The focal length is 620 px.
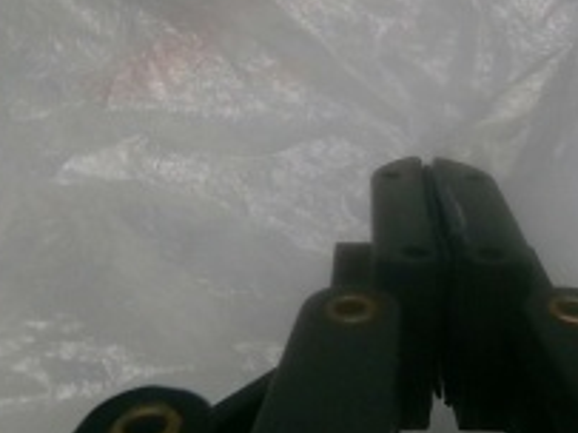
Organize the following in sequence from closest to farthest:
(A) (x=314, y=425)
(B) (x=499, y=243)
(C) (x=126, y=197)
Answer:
(A) (x=314, y=425)
(B) (x=499, y=243)
(C) (x=126, y=197)

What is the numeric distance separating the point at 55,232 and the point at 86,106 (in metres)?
0.04

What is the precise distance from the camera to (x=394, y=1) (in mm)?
172

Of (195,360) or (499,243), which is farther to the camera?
(195,360)

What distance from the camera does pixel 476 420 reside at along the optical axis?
0.08 m

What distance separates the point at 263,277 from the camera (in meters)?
0.15

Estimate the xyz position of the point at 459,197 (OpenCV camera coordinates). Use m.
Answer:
(0.027, -0.003, 0.095)

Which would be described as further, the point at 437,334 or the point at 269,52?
the point at 269,52

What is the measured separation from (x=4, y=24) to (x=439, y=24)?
0.13 m

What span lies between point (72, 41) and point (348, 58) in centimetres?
8.2

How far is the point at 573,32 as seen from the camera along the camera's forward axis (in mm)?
156

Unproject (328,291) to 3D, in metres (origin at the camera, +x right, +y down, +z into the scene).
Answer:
(0.005, 0.010, 0.079)

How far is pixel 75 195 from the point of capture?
0.17 meters

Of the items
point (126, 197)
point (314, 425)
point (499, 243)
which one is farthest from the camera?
point (126, 197)

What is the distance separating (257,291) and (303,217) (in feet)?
0.07

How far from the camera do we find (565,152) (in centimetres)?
15.7

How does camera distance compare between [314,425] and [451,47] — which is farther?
[451,47]

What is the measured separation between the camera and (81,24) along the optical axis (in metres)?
0.19

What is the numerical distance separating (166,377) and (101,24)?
106 mm

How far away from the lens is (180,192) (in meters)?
0.17

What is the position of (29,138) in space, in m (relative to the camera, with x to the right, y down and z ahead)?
(-0.070, -0.022, 0.180)

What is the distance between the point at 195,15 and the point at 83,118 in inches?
1.68

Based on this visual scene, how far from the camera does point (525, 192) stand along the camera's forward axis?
0.15 m
